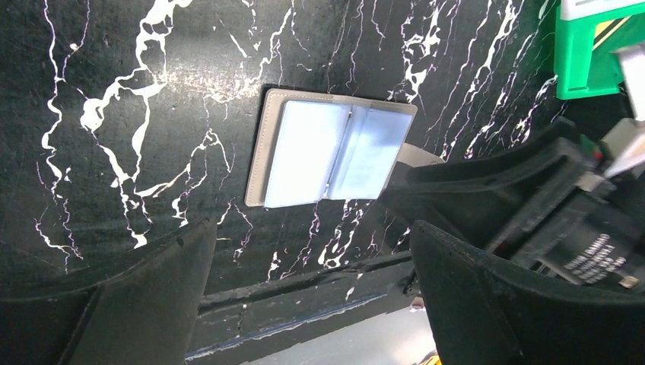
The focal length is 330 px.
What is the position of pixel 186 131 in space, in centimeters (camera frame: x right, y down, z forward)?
(-9.0, -3.8, 22.7)

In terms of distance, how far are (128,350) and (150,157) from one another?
0.168 meters

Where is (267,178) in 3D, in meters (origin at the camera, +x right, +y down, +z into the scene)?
(-0.041, -0.006, 0.277)

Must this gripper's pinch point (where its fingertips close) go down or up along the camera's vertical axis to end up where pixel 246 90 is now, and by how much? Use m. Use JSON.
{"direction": "up", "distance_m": 0.085}

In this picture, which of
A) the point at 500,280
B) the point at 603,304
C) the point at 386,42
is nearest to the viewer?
the point at 603,304

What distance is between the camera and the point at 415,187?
0.230 m

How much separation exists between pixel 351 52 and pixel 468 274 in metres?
0.210

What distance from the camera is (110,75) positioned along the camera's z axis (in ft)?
0.613

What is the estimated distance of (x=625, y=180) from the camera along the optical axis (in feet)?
0.565

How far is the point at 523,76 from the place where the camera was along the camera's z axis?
39.5cm

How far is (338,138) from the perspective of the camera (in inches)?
11.30

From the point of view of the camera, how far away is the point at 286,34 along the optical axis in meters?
0.225

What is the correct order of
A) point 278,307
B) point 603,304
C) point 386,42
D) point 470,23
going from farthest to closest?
point 278,307, point 470,23, point 386,42, point 603,304

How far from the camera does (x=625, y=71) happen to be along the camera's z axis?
166mm

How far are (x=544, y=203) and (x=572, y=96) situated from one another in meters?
0.327

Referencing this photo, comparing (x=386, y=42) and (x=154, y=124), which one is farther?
(x=386, y=42)

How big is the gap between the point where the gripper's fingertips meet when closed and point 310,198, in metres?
0.159

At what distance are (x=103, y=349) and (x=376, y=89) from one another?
270 millimetres

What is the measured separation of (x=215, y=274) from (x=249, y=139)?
0.144 metres

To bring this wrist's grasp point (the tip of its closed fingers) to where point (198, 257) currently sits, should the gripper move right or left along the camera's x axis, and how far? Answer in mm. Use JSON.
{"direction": "left", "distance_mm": 44}

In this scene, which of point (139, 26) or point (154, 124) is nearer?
point (139, 26)

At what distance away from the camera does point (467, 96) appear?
362 millimetres

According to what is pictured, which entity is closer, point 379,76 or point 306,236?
point 379,76

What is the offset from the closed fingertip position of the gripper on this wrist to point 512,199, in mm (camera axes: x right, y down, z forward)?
(112, -10, 33)

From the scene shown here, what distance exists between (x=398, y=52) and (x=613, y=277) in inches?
8.48

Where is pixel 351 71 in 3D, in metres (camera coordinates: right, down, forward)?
(0.028, -0.093, 0.267)

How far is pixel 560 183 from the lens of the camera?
164mm
